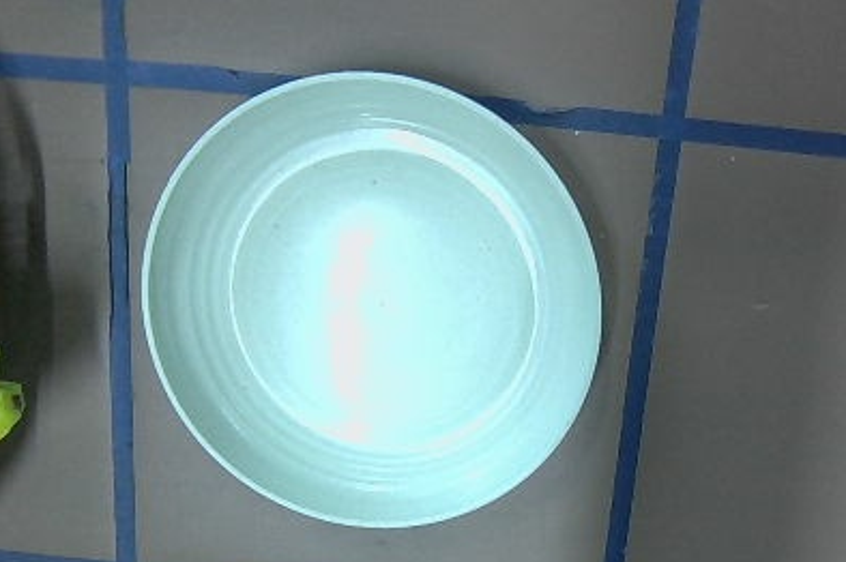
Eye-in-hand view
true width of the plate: 0.194 m
